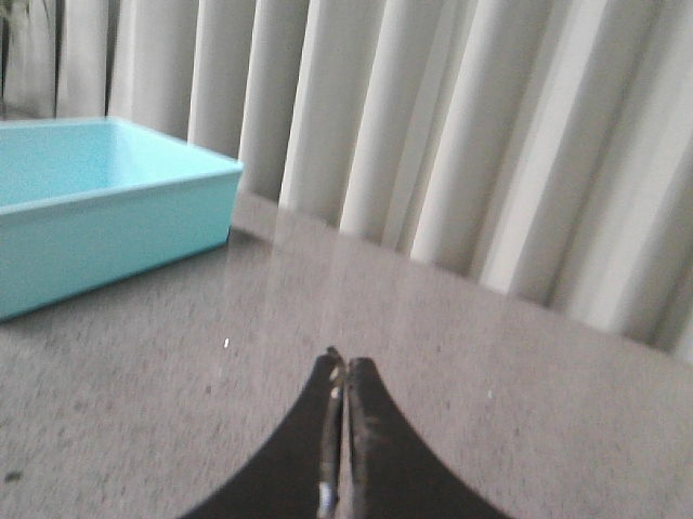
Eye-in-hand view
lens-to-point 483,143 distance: 69.7 centimeters.
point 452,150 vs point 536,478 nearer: Point 536,478.
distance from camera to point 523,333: 61.2 centimeters.
